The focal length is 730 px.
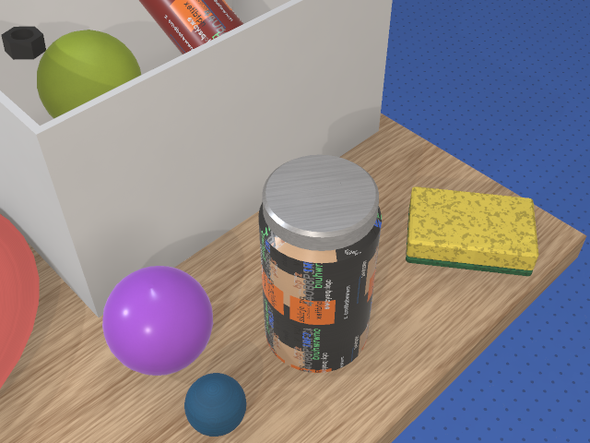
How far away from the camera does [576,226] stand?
1.737m

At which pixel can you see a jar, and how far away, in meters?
(318,260), 0.399 meters

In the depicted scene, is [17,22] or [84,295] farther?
[17,22]

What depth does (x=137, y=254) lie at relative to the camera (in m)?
0.513

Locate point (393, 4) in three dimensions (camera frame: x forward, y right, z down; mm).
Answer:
(2434, 329, -728)

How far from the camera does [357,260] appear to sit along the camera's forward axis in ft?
1.337

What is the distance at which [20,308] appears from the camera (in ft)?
1.657

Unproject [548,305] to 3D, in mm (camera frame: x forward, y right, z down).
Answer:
(1579, 551, 182)

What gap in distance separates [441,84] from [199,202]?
5.629ft

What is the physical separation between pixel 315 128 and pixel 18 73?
24.7cm

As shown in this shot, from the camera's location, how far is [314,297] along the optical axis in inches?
16.62

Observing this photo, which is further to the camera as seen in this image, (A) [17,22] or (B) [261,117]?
(A) [17,22]

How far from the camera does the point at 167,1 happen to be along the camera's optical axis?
0.558m

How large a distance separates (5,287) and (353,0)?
1.073ft

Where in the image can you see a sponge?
(472, 231)

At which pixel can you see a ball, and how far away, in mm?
(215, 404), 432 mm

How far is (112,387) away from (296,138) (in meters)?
0.233

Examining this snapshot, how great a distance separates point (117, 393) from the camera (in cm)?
47.8

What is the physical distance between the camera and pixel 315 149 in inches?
23.76

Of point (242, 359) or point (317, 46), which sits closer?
point (242, 359)
